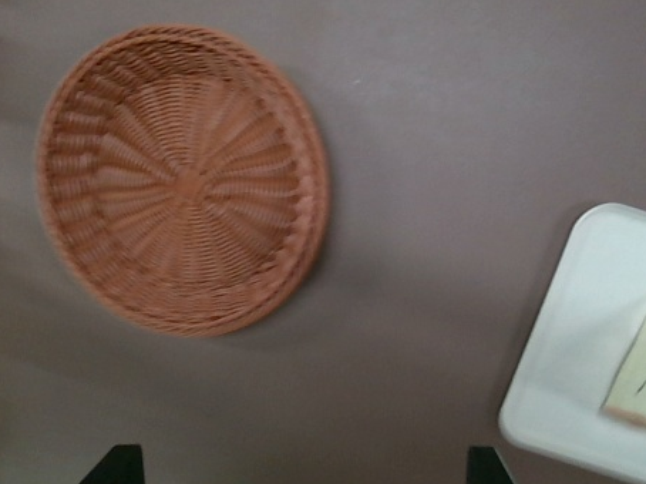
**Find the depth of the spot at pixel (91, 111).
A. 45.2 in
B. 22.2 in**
B

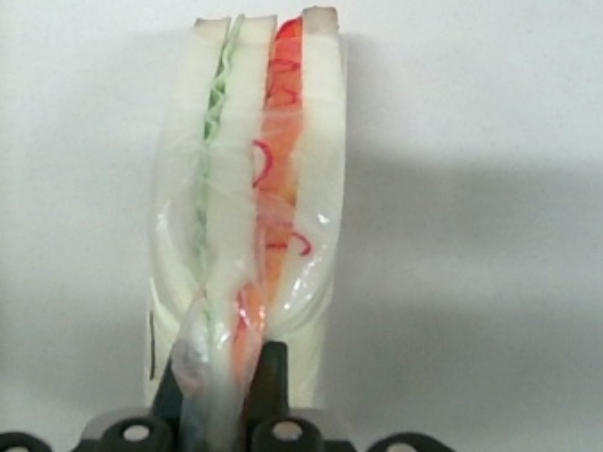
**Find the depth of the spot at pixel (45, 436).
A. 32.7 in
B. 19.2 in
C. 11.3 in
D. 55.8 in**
C

